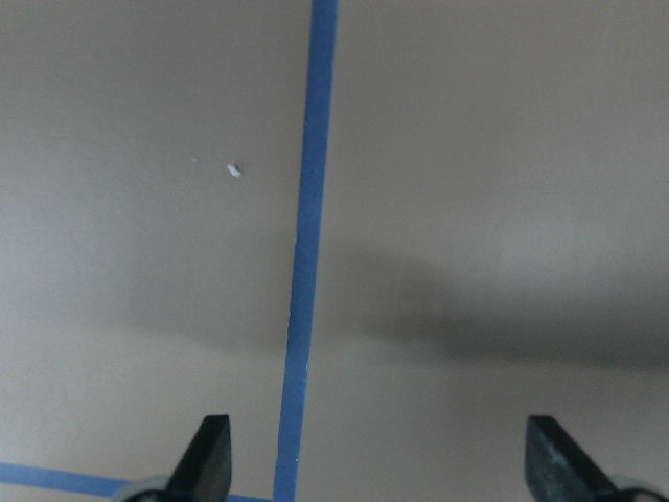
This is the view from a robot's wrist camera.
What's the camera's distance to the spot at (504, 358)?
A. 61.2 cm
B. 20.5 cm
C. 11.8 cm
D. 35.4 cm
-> B
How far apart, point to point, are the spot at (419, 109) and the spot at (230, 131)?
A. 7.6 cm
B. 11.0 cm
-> A
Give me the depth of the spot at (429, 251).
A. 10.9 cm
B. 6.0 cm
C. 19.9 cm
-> C
